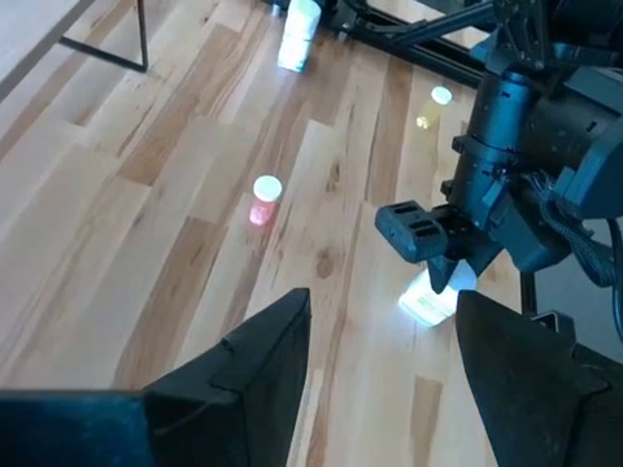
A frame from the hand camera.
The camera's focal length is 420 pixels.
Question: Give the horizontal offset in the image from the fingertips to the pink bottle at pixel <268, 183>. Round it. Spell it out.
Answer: ten centimetres to the left

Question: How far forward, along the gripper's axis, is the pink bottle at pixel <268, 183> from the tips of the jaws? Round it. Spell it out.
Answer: thirty-one centimetres

